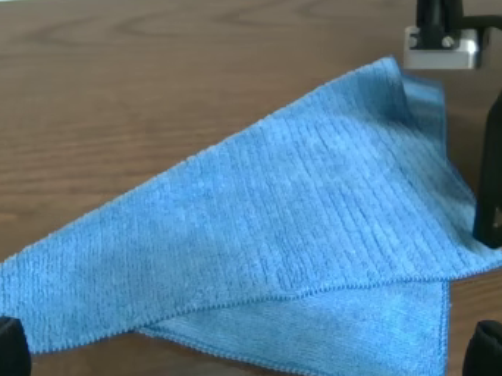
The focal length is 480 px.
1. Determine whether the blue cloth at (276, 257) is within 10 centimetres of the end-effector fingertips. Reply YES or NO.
NO
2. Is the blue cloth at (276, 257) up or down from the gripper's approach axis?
down
